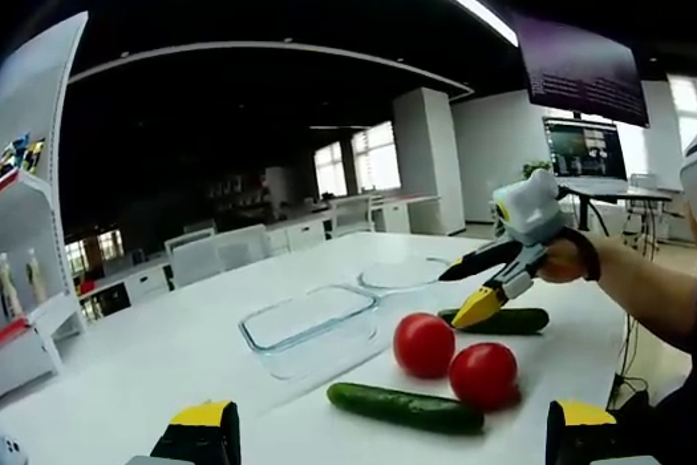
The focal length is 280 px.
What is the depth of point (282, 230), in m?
2.477
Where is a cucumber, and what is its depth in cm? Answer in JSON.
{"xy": [449, 416], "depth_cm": 21.0}
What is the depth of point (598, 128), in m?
0.712
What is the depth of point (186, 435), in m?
0.065
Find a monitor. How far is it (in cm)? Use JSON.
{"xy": [582, 71], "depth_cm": 56.4}
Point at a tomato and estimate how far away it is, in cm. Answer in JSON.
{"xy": [425, 342], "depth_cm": 28.9}
